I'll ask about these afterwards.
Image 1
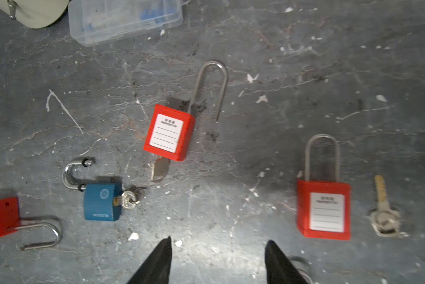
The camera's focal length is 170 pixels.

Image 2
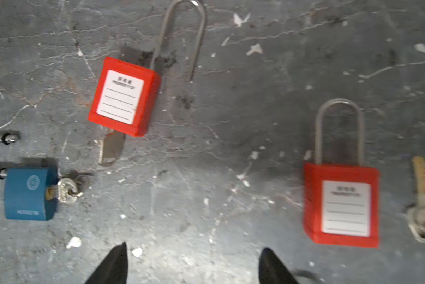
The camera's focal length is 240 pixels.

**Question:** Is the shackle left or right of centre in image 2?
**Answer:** Right

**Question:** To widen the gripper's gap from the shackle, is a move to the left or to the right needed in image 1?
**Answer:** Left

